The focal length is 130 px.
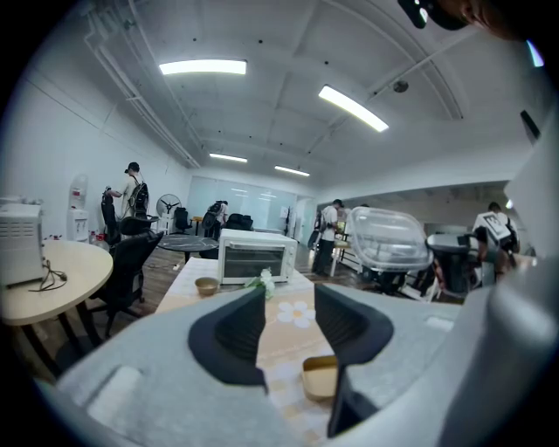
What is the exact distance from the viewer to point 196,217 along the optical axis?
4153 mm

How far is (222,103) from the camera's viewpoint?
243.8cm

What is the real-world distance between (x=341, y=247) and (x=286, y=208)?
10.355 feet

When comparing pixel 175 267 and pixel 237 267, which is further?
pixel 175 267

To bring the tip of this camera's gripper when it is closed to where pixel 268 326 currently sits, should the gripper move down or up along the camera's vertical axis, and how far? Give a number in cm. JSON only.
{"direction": "down", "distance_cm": 32.8}

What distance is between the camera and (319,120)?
284.9 centimetres

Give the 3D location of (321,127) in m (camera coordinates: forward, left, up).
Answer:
(3.142, -0.974, 2.549)

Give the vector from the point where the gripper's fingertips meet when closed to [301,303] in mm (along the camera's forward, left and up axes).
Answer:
(458, -65, -346)

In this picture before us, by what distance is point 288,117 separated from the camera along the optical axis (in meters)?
2.91

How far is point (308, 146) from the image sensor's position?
165.06 inches

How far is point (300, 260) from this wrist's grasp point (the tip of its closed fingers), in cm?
397.0

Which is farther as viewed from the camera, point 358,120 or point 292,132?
point 292,132

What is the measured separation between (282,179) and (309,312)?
213.89 inches

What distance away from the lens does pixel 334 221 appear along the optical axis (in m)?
2.74

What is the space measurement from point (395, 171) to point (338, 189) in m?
2.24

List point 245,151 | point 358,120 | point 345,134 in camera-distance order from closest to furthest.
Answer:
point 358,120 → point 345,134 → point 245,151

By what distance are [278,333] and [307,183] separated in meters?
5.87

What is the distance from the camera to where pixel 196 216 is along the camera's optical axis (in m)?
4.53

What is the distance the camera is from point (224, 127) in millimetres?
3425

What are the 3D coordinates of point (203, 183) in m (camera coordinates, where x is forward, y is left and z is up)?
(4.638, 3.266, 1.446)

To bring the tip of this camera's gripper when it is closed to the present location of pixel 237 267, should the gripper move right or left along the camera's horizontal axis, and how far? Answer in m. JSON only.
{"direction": "left", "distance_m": 0.261}

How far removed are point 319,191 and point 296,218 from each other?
165.9 cm

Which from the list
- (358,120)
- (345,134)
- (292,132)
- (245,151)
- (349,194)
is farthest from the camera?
(245,151)

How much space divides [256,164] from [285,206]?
213.5cm

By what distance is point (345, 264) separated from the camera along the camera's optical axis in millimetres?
3795

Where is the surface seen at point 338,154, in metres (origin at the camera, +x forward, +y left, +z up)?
(4.349, -1.897, 2.419)
